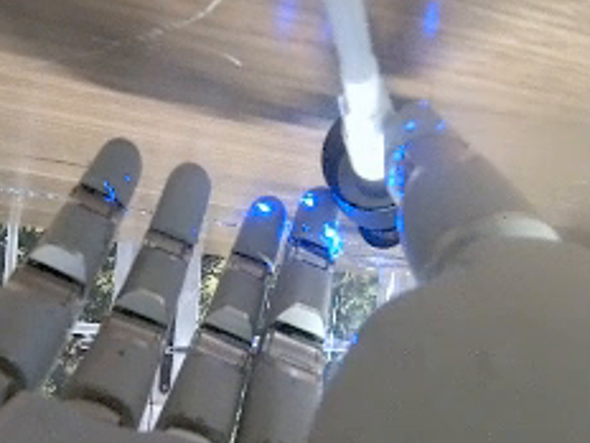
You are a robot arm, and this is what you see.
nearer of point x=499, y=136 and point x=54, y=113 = Point x=499, y=136.
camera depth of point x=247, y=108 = 7.4 inches.
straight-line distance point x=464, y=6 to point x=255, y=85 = 2.6 inches.
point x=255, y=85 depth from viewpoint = 6.6 inches.
